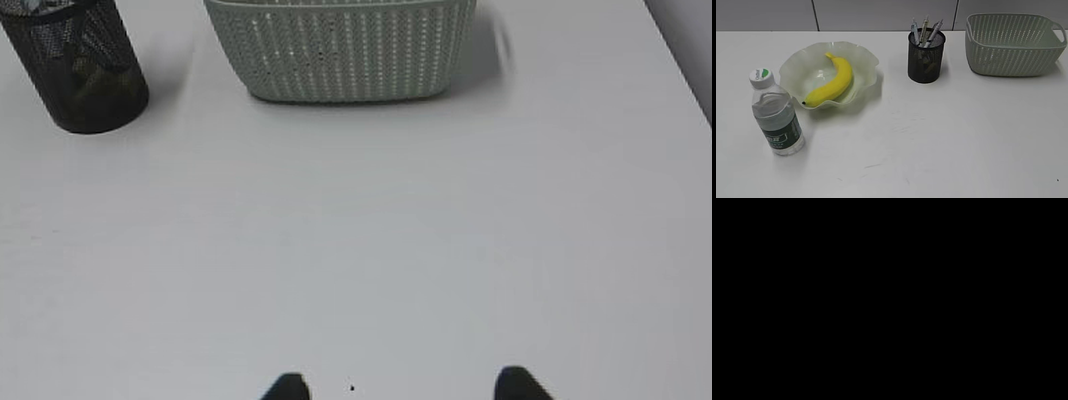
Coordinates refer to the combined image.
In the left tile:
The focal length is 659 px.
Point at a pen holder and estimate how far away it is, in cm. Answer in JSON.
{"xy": [78, 62], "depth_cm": 47.1}
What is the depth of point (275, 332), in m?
0.397
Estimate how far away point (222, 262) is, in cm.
43.1
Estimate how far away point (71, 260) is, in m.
0.433
